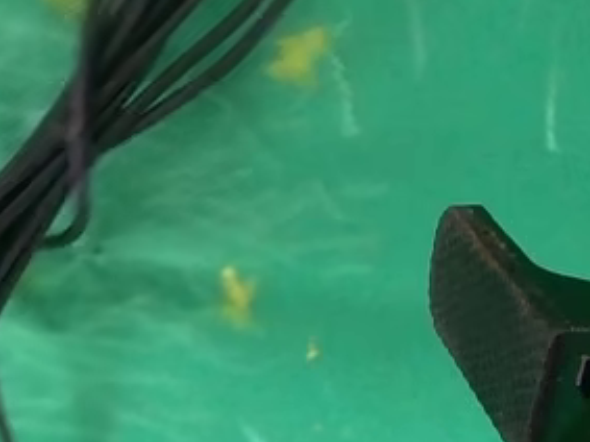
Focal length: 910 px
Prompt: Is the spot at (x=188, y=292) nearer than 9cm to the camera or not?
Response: No

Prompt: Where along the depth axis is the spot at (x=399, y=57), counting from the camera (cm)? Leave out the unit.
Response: 22.1

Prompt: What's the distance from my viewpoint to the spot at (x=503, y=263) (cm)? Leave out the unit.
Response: 13.7

